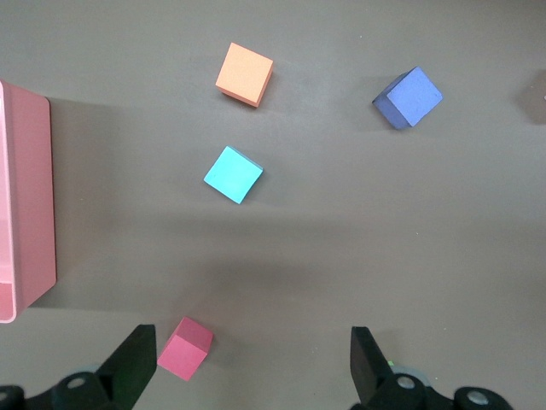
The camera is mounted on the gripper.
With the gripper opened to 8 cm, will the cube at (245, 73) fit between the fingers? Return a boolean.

true

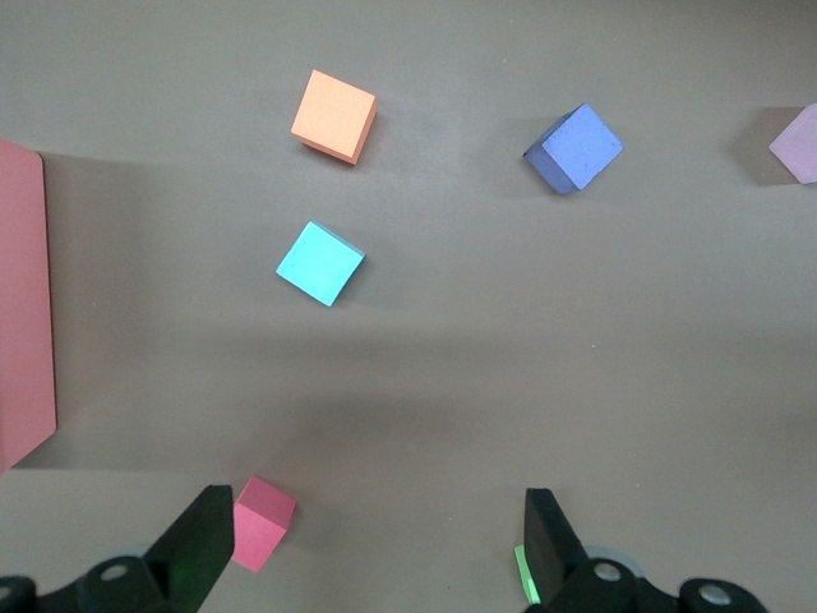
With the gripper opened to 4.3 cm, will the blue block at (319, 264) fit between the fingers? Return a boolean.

false

